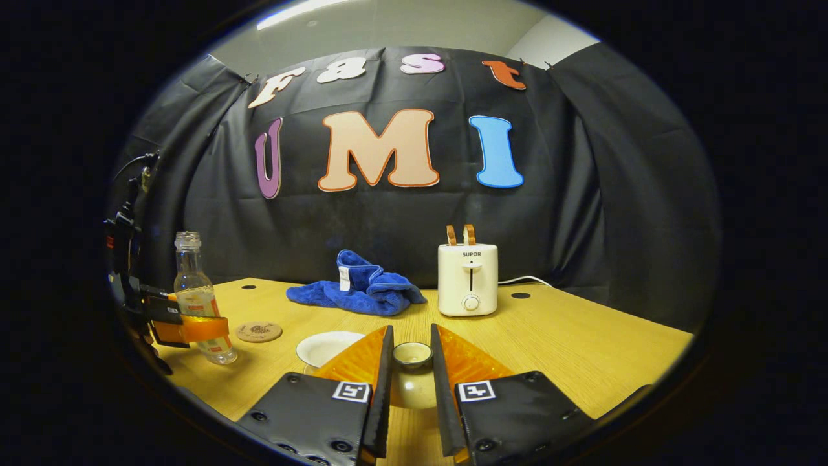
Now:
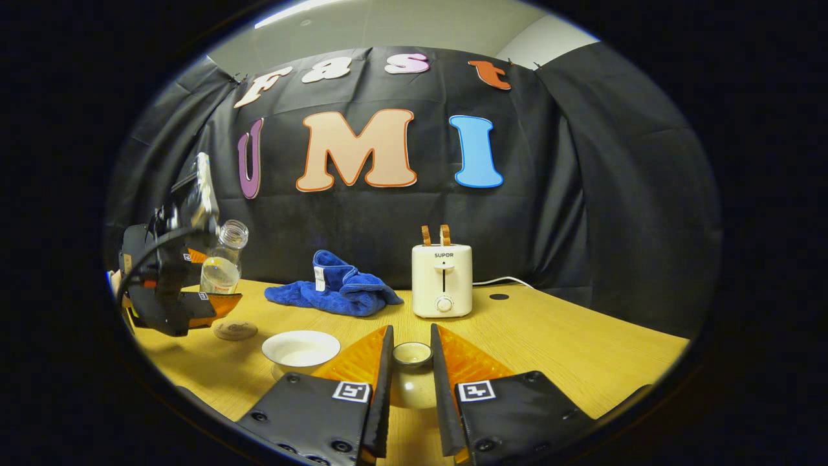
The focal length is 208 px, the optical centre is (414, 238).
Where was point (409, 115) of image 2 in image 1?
[429, 115]
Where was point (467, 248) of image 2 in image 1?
[493, 248]
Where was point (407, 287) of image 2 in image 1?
[433, 286]
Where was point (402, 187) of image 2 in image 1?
[424, 187]
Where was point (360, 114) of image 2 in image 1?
[380, 114]
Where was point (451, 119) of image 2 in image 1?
[471, 119]
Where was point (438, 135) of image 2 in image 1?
[458, 135]
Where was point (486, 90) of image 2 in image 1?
[502, 90]
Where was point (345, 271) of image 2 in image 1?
[371, 271]
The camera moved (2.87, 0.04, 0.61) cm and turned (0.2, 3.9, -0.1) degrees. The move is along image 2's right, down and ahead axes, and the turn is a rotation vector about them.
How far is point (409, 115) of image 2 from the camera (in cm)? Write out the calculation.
In image 1: (429, 115)
Lens distortion: too large to triangulate
Estimated depth: about 61.3 cm
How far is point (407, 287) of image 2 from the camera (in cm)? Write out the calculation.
In image 1: (433, 286)
Lens distortion: too large to triangulate
Estimated depth: about 68.6 cm
